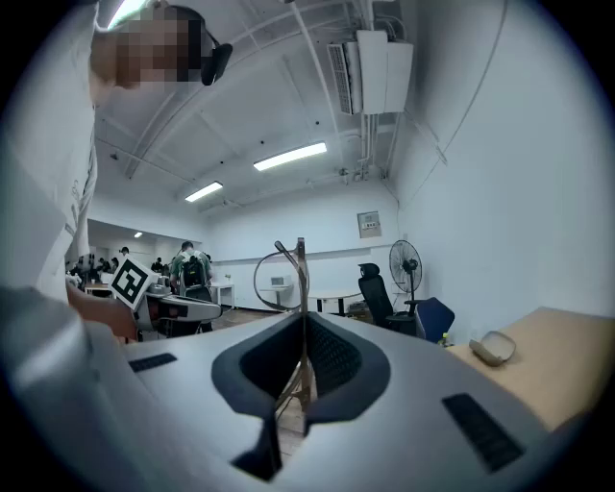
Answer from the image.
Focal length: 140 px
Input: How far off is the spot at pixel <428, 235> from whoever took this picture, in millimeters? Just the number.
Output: 1764
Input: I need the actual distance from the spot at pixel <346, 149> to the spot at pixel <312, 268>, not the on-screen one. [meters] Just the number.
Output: 2.60
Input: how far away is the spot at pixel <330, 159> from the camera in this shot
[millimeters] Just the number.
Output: 2804
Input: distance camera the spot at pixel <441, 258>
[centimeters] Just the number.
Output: 145
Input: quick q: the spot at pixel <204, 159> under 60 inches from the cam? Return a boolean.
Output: false
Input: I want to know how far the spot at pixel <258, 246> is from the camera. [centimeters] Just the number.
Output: 369
